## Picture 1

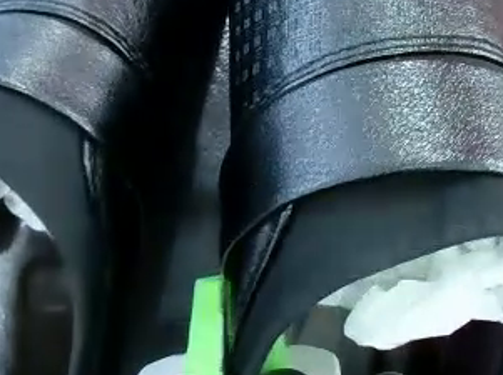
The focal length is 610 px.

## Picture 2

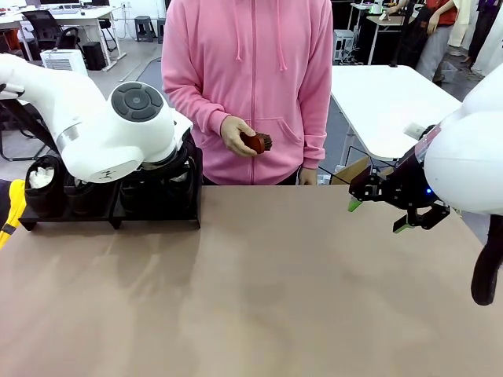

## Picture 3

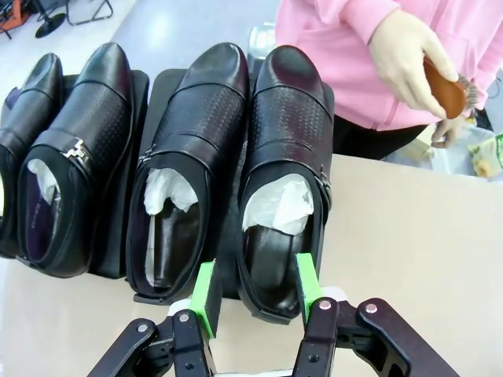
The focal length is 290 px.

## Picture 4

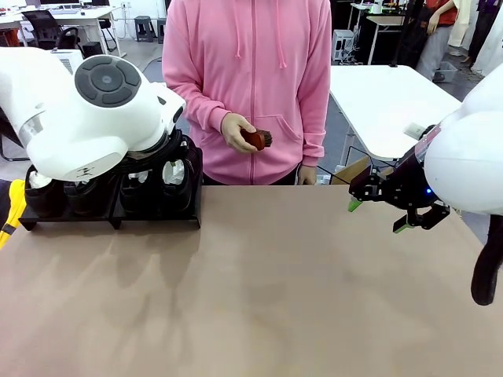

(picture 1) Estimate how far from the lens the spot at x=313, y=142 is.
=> 104 millimeters
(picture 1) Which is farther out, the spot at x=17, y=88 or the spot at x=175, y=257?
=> the spot at x=175, y=257
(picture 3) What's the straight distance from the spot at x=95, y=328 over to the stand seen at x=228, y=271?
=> 224 millimeters
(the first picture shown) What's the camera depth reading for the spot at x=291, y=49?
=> 114 millimeters
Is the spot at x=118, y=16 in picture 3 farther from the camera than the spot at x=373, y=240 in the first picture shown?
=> yes
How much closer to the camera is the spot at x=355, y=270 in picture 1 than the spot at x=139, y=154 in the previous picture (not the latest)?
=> 206 millimeters
